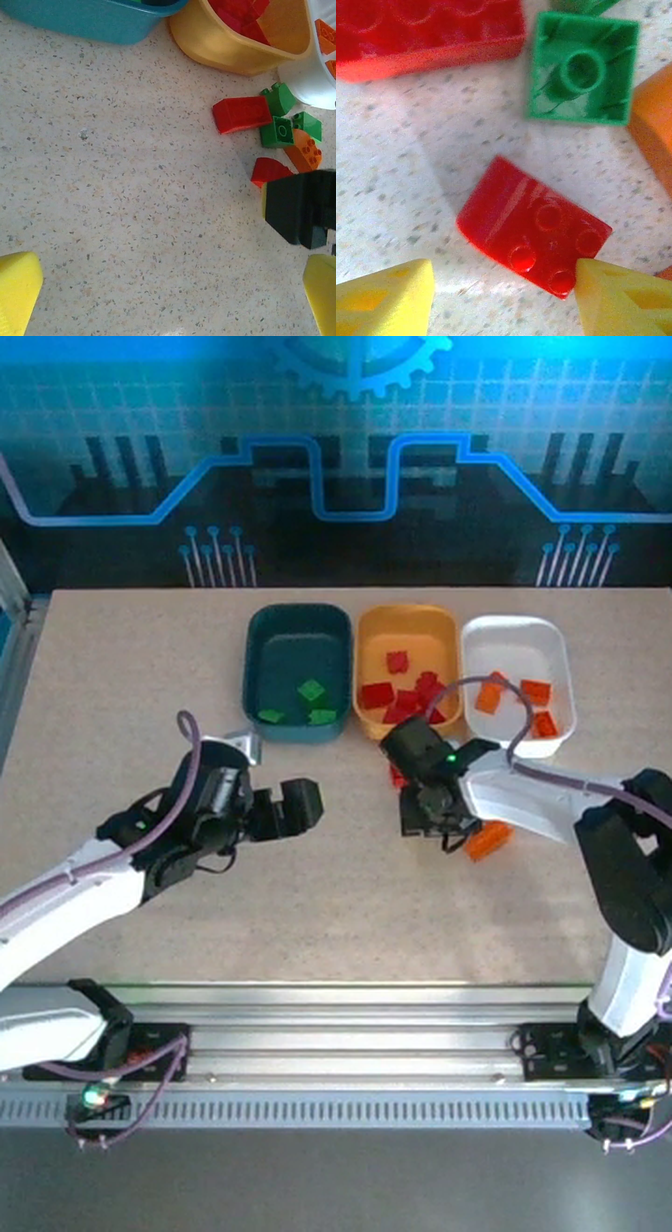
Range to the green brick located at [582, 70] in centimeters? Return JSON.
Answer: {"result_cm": 9}
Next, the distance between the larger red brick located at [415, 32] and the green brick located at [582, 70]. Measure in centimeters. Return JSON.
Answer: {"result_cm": 5}
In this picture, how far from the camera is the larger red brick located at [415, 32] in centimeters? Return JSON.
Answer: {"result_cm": 8}
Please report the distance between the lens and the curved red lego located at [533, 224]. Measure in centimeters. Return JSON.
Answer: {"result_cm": 9}
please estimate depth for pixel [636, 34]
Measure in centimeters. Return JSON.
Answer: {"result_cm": 8}
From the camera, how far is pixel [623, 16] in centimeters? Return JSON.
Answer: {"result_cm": 11}
